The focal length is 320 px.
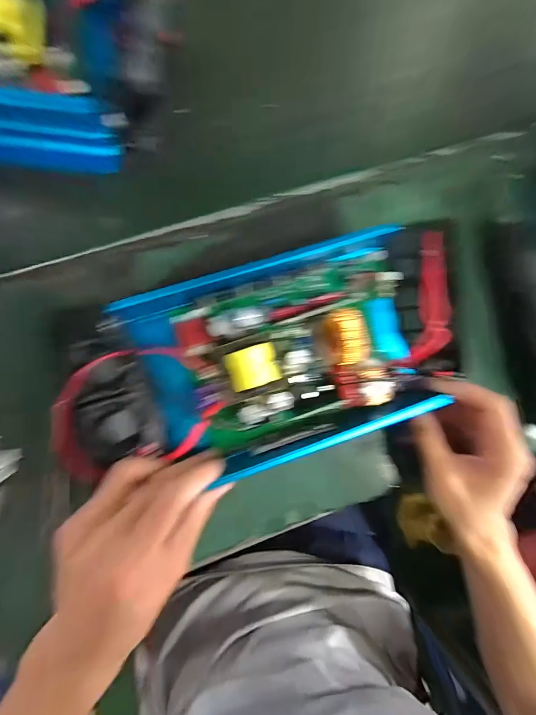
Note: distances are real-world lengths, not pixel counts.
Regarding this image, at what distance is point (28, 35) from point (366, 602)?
0.62 metres

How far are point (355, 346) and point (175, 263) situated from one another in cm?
16.7

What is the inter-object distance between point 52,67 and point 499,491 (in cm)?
48.0

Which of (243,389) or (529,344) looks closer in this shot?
(243,389)

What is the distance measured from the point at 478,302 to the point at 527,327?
1.82 inches

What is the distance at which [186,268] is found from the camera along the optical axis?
0.28 metres

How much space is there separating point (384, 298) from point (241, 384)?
0.15 metres

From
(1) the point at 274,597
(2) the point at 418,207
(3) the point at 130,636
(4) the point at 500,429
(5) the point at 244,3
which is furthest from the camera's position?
(5) the point at 244,3

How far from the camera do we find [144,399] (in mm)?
241

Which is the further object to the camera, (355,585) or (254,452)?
(355,585)

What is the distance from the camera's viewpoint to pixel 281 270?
0.26 meters

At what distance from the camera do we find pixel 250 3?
1.516 feet

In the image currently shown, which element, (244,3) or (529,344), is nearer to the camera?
(529,344)

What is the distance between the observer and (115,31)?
0.25m

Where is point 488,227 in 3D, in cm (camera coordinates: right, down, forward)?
(20.6, -12.2, 30.0)

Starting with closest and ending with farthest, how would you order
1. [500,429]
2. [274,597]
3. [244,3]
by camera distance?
[500,429] → [274,597] → [244,3]

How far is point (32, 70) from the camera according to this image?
24.8 cm

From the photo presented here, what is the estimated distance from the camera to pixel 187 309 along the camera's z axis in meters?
0.25

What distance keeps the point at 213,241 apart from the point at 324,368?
144 millimetres

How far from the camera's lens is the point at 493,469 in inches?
9.61

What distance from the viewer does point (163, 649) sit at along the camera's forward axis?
33.9 centimetres

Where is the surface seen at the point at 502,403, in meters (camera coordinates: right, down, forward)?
(0.172, 0.033, 0.235)

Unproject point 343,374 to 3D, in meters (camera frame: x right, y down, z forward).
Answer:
(0.059, 0.013, 0.250)
